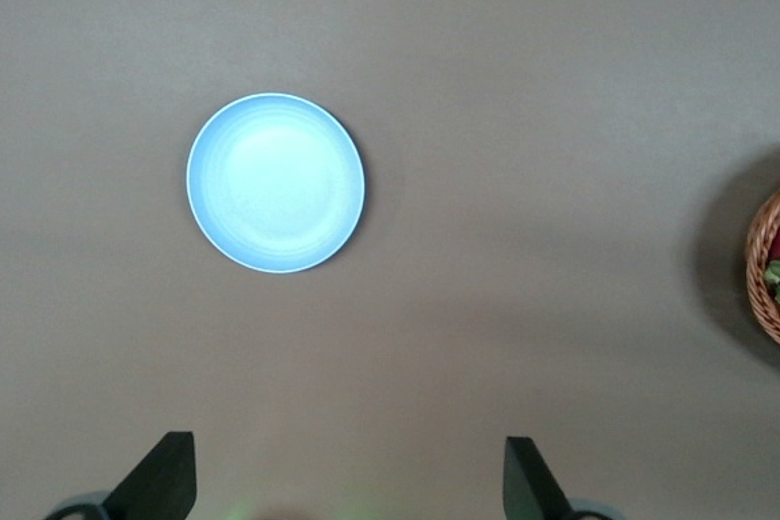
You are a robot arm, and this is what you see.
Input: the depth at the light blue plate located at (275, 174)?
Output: about 60 centimeters
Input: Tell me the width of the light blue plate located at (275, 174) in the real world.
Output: about 20 centimeters
